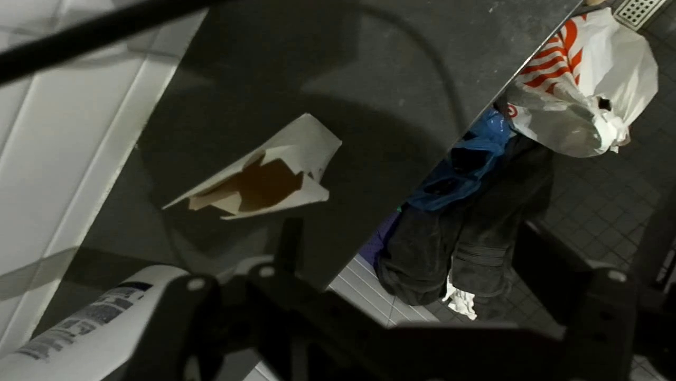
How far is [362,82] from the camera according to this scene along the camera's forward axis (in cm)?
27.1

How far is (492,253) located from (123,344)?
1020 mm

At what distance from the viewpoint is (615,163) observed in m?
1.077

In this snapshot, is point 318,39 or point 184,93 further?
point 184,93

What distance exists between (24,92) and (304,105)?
0.166 metres

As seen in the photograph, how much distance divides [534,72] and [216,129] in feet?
2.997

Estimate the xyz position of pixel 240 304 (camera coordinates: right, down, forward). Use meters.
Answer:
(-0.028, 0.032, 0.109)

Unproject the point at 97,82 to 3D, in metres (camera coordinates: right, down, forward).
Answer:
(-0.157, -0.070, 0.253)

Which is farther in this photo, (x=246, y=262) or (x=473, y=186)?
(x=473, y=186)

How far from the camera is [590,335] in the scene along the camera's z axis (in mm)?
83

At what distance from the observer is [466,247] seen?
3.704 feet

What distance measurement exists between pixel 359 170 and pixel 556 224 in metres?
1.080

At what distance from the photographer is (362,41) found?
267 mm

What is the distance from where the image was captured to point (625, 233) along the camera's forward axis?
3.616 feet

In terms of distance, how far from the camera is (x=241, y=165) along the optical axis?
0.629 ft

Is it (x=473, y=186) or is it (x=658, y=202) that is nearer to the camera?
(x=473, y=186)

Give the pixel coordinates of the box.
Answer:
(311, 142)

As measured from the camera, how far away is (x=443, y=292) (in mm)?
1208
